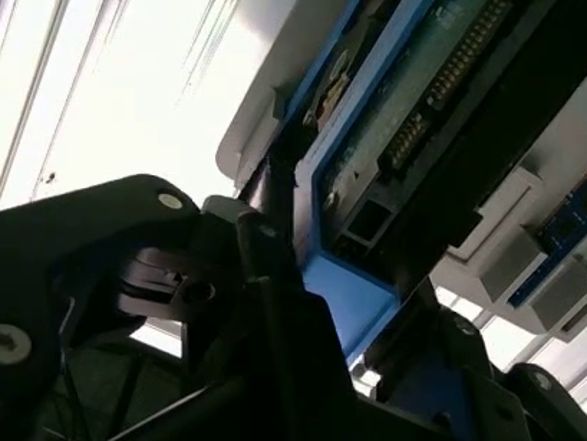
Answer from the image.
[INFO] the surface at x=177, y=32 depth: 25 cm
[INFO] real distance the surface at x=574, y=40 to the surface at x=177, y=32: 19 cm
[INFO] viewer distance to the surface at x=472, y=342: 12 cm
